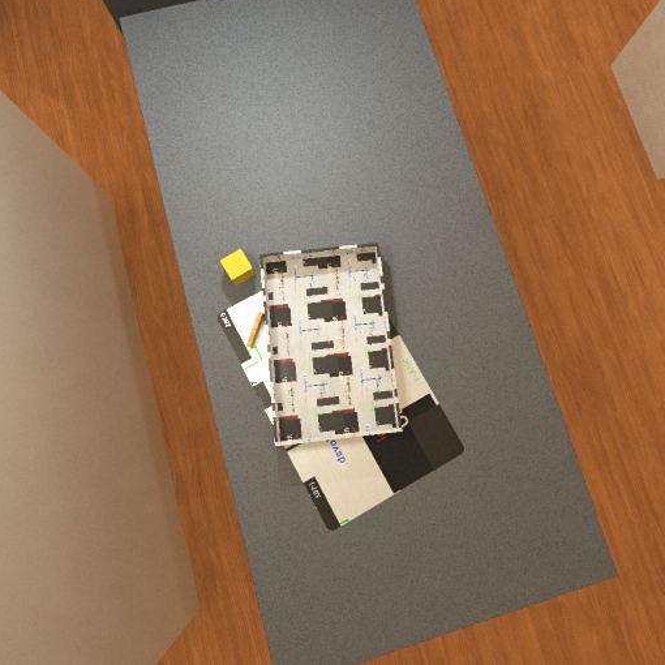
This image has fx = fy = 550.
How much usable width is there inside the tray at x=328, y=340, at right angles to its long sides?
~188 millimetres

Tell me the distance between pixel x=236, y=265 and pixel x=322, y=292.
~148 millimetres

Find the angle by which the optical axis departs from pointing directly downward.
~9 deg

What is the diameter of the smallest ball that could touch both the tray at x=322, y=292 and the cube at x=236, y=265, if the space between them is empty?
~13 millimetres

